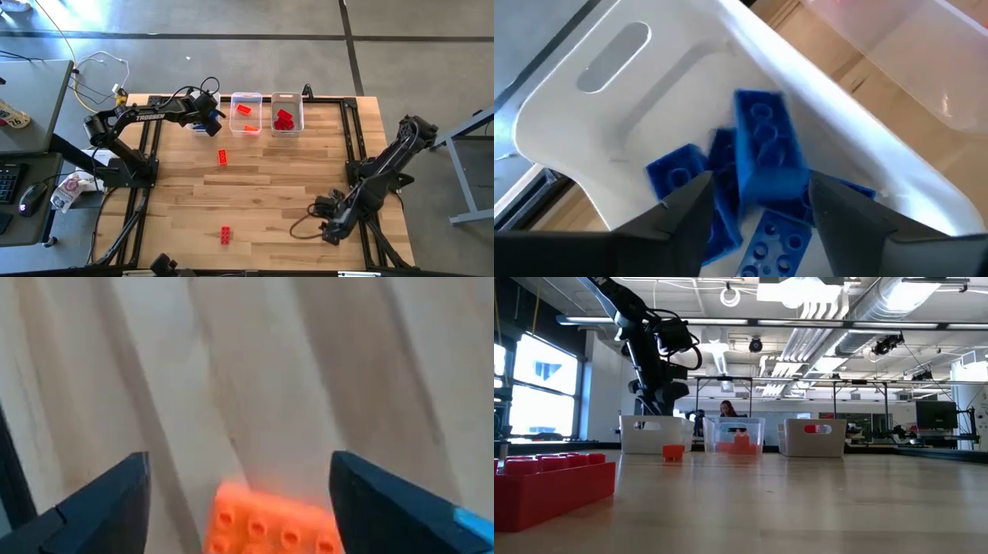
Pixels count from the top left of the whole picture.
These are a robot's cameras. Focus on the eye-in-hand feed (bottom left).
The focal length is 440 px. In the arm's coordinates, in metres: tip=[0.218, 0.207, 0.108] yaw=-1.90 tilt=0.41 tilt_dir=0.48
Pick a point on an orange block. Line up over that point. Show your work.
Orange block: pixel (276, 536)
Where the gripper would land: (295, 414)
Gap right in the image ≈ -0.005 m
Gap up in the image ≈ -0.057 m
Image right, in the arm's axes = (cos(yaw), sin(yaw)) = (cos(-1.90), sin(-1.90)) = (-0.323, -0.946)
Image up, in the arm's axes = (-sin(yaw), cos(yaw)) = (0.946, -0.323)
Move = gap right * image right + gap up * image up = -0.005 * (-0.323, -0.946) + (-0.057) * (0.946, -0.323) = (-0.052, 0.023) m
Goal = tip + move = (0.218, 0.207) + (-0.052, 0.023) = (0.166, 0.230) m
Distance to move = sqrt((-0.052)^2 + 0.023^2) = 0.057 m
Lined up before the move (within 0.02 m)? 0.057 >= 0.02, so no
